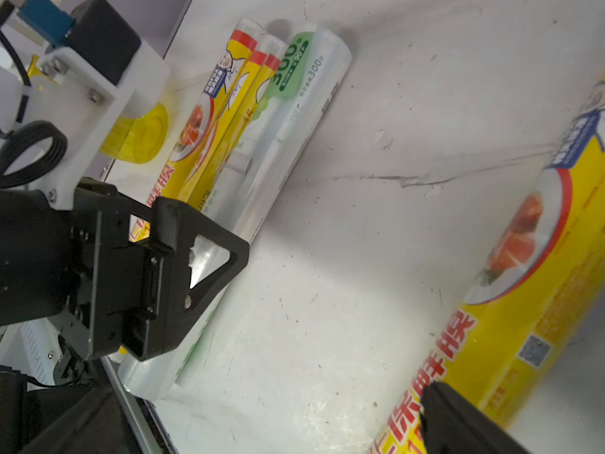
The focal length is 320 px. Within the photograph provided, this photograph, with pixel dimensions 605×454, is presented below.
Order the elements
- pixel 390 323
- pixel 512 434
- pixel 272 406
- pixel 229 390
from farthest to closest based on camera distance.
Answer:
1. pixel 229 390
2. pixel 272 406
3. pixel 390 323
4. pixel 512 434

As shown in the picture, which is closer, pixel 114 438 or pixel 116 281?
pixel 114 438

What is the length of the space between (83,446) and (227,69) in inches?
11.13

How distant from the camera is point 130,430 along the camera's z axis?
29.3cm

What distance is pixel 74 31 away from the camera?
131mm

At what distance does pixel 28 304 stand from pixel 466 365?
0.19 m

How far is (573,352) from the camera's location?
16.6 centimetres

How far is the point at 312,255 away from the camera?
24.3 centimetres

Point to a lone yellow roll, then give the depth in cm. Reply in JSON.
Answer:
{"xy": [546, 246], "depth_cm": 14.8}

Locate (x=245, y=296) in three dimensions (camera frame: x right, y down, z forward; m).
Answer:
(-0.049, 0.054, 0.265)

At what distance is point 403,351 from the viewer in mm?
200

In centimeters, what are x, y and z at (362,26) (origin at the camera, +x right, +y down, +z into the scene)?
(4.8, -15.5, 26.8)

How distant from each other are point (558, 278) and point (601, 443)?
72mm

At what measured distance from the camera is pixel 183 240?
6.05 inches

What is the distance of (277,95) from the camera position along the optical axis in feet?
0.77

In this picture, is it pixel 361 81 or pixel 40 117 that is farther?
pixel 361 81

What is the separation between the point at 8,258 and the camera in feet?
0.38
